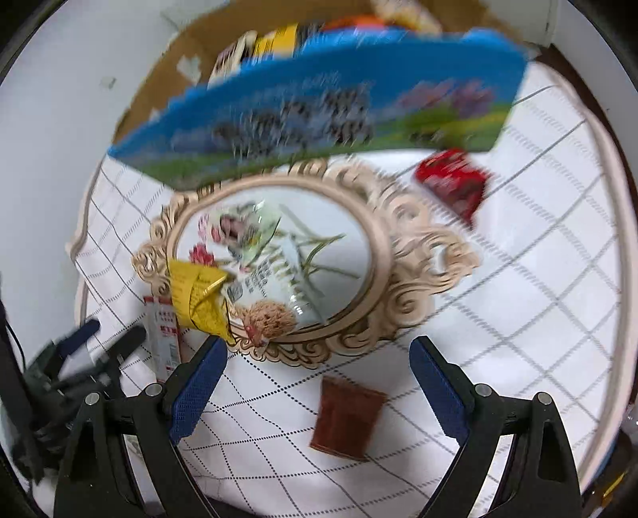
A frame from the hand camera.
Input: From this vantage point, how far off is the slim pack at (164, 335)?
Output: roughly 10.2 in
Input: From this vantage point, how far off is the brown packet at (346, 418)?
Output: roughly 7.6 in
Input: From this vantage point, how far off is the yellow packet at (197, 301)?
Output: roughly 9.3 in
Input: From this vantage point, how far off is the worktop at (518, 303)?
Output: roughly 5.9 in
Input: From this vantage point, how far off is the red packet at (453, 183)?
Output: roughly 6.4 in
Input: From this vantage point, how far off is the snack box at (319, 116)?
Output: roughly 5.9 in
